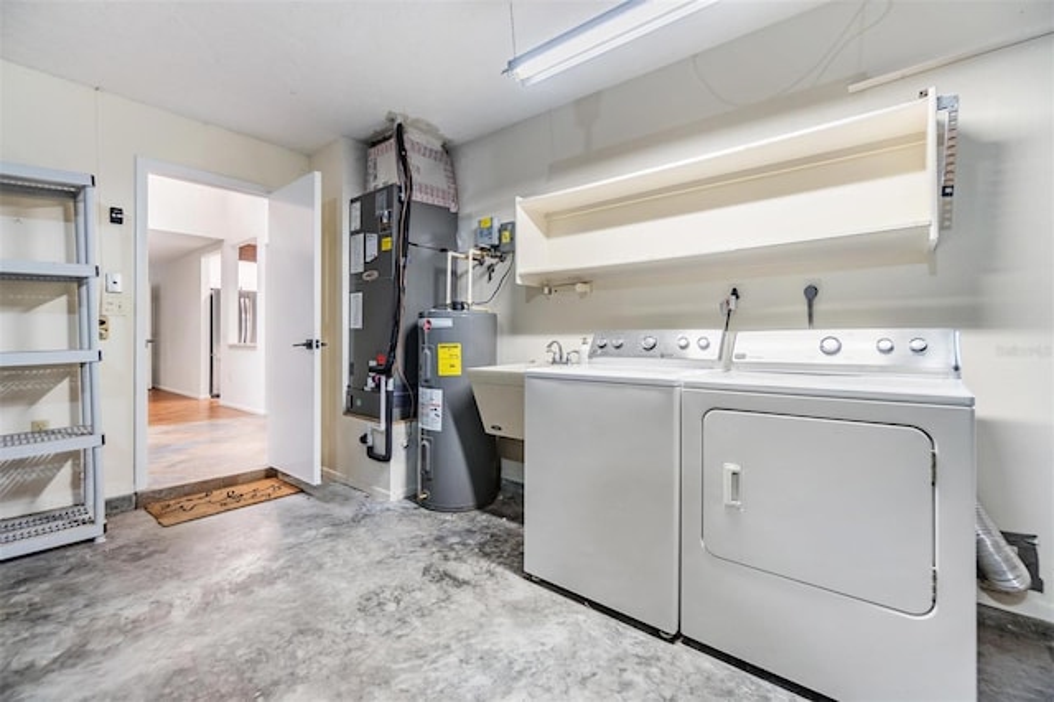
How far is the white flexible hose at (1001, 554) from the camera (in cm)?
150.6
